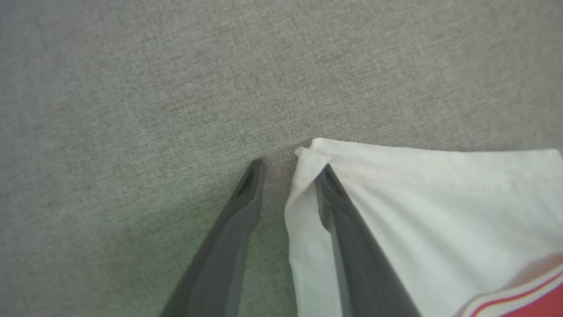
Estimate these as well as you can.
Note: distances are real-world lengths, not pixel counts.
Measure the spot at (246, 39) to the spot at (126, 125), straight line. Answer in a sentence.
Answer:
The direct distance between the spot at (246, 39) and the spot at (126, 125) works out to 65 millimeters.
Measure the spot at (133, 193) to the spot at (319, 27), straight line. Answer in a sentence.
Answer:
The spot at (319, 27) lies at a distance from the spot at (133, 193) of about 110 millimeters.
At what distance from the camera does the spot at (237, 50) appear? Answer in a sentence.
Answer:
From the lens, the spot at (237, 50) is about 93 millimeters away.
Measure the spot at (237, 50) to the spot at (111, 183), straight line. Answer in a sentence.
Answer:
distance from the spot at (237, 50) to the spot at (111, 183) is roughly 82 millimeters
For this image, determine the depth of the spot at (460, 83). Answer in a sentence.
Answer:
From the viewpoint of this photo, the spot at (460, 83) is 98 millimeters away.
